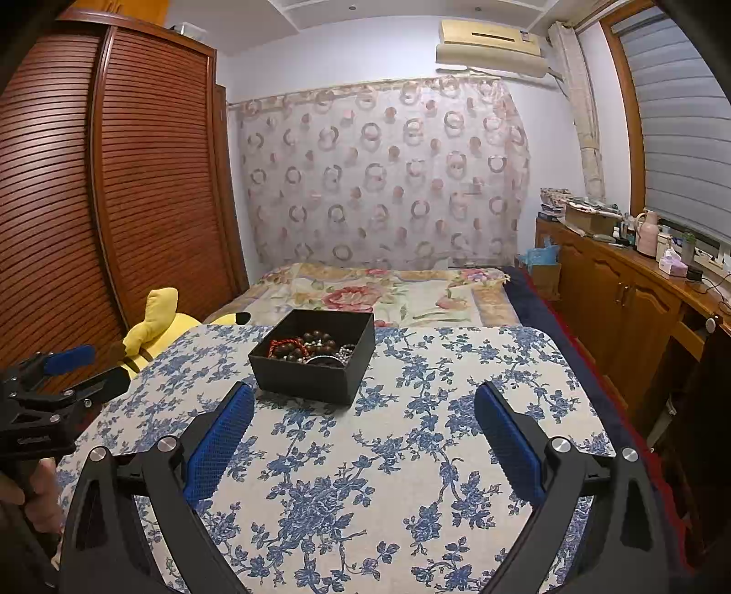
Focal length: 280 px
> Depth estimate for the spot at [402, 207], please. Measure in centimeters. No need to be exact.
about 204 centimeters
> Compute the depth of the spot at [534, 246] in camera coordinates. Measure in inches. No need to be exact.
about 78 inches
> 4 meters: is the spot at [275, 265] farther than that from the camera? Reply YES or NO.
NO
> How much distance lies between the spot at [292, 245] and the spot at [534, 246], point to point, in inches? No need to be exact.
about 80 inches
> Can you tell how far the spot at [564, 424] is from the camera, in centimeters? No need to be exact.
about 23 centimeters
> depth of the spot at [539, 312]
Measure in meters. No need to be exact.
about 0.99 meters
